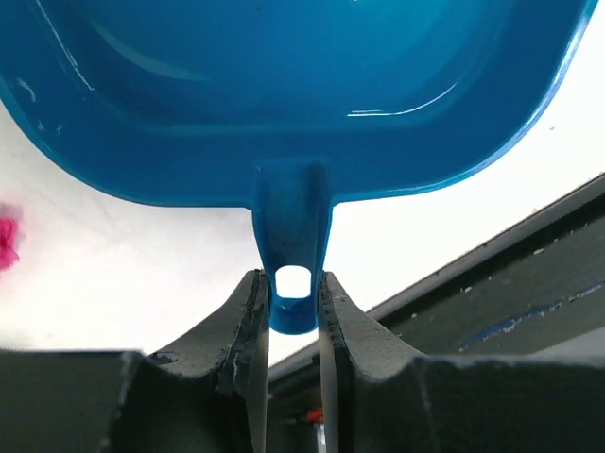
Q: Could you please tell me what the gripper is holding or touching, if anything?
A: The handle of a dustpan-like object
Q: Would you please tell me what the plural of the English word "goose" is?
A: Geese
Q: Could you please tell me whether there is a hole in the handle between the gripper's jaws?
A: Yes, there is.
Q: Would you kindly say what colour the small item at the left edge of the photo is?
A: The small item at the left edge is pink.
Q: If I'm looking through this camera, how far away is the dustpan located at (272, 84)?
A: approximately 12.8 cm
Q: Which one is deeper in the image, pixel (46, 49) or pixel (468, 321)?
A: pixel (468, 321)
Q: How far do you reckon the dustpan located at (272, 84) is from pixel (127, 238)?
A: approximately 10.2 cm
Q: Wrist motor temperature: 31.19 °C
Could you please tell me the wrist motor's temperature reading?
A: 31.19 °C
